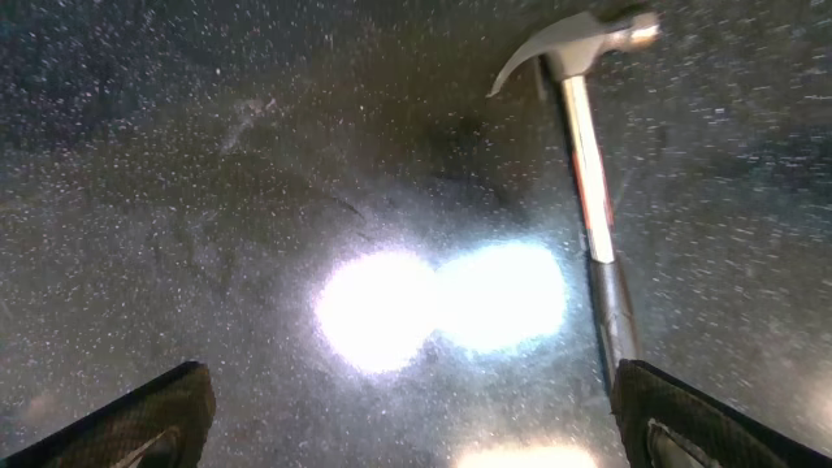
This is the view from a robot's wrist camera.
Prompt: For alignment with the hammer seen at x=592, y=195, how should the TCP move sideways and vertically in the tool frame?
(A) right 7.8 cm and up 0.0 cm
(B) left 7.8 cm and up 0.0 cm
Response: (A)

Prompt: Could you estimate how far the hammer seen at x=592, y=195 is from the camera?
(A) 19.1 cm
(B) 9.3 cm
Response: (A)

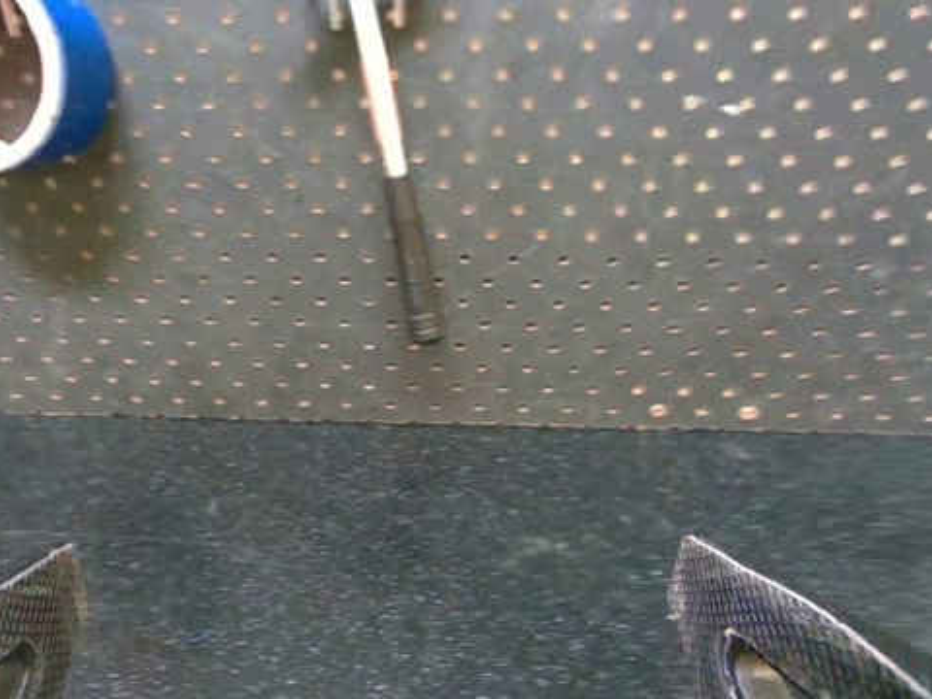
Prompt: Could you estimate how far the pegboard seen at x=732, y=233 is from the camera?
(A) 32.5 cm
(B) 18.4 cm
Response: (A)

